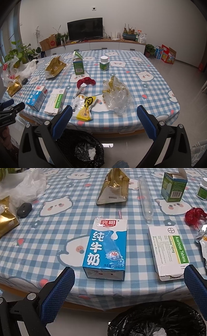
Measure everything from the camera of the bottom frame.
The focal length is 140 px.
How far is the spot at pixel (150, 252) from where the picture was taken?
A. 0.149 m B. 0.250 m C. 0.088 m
B. 0.250 m
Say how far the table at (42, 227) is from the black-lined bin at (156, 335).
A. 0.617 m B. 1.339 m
A. 0.617 m
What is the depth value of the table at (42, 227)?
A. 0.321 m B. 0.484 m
A. 0.321 m
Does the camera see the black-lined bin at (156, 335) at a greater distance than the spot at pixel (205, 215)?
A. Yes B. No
A. Yes
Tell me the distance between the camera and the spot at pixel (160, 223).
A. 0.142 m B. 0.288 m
B. 0.288 m
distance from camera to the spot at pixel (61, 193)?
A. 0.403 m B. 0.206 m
A. 0.403 m
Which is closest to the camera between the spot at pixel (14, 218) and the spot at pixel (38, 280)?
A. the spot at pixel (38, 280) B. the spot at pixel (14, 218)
A. the spot at pixel (38, 280)
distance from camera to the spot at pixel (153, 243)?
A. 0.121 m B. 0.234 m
B. 0.234 m
